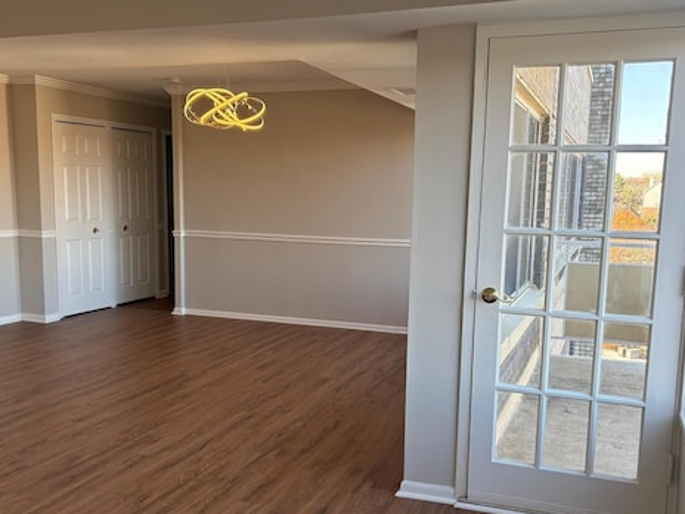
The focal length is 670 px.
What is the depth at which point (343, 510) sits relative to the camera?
9.51ft

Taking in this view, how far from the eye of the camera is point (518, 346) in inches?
112

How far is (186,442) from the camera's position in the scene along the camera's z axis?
3639mm

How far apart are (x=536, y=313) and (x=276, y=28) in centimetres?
163

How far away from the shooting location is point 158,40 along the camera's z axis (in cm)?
324

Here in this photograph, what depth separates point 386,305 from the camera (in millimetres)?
6594

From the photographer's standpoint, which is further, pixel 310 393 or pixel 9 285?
pixel 9 285

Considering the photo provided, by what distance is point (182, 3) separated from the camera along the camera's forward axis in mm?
2949

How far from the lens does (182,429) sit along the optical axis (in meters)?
3.84

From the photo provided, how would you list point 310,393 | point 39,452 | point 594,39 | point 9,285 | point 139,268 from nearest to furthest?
point 594,39, point 39,452, point 310,393, point 9,285, point 139,268

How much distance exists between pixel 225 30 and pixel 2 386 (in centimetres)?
308

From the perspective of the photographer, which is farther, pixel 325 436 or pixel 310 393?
pixel 310 393

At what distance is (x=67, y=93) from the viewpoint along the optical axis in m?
6.85

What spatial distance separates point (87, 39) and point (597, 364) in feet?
8.95

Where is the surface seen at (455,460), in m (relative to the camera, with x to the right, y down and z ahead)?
(0.50, 0.91, 2.97)

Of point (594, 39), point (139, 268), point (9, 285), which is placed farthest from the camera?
point (139, 268)

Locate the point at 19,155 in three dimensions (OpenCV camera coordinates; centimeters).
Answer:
(-316, -99, 663)

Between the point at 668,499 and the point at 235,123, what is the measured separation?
390 centimetres

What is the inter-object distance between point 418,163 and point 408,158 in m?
3.51

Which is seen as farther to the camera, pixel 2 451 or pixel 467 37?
pixel 2 451

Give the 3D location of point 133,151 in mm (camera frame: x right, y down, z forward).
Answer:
(-2442, -1229, 7929)

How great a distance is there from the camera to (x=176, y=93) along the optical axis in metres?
6.96

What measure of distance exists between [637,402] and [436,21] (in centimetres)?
173
